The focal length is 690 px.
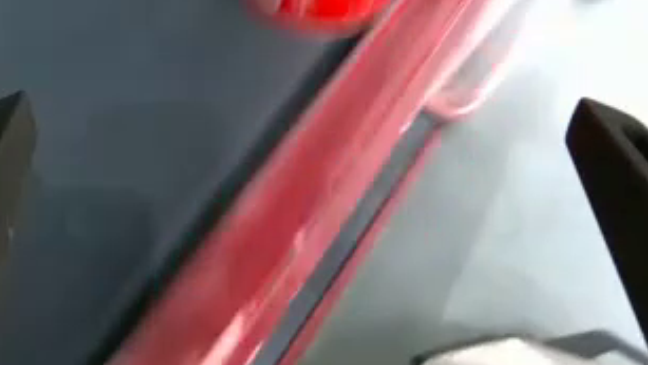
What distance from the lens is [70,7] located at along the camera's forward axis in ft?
0.81

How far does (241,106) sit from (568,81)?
1.30m

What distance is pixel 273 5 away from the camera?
250 mm

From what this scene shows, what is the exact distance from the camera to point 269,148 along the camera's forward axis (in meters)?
0.24

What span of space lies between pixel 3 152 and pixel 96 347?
0.369 feet

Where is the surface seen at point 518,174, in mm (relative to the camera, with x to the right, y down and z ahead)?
(354, -15, 1321)

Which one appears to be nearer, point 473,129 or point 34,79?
point 34,79

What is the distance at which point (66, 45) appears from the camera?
0.792 ft

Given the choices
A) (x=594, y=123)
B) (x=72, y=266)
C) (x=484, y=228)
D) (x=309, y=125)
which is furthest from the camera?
(x=484, y=228)

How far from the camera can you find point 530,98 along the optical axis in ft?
4.55

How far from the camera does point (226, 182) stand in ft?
0.75

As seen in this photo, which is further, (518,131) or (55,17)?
(518,131)

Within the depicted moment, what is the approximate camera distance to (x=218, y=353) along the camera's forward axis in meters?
0.22

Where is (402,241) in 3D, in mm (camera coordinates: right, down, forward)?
(131, 104, 1228)

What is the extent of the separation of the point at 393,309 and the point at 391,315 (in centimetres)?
1.2

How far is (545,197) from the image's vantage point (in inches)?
51.86

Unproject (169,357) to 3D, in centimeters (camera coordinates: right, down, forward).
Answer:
(-4.8, 5.4, 21.2)

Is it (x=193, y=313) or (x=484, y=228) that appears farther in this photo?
(x=484, y=228)

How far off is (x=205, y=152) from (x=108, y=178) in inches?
1.31

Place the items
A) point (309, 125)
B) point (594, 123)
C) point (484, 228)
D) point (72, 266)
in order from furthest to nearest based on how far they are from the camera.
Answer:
1. point (484, 228)
2. point (309, 125)
3. point (72, 266)
4. point (594, 123)

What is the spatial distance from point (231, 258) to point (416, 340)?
99.3cm

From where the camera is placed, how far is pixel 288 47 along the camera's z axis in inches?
9.89

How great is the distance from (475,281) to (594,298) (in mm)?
214
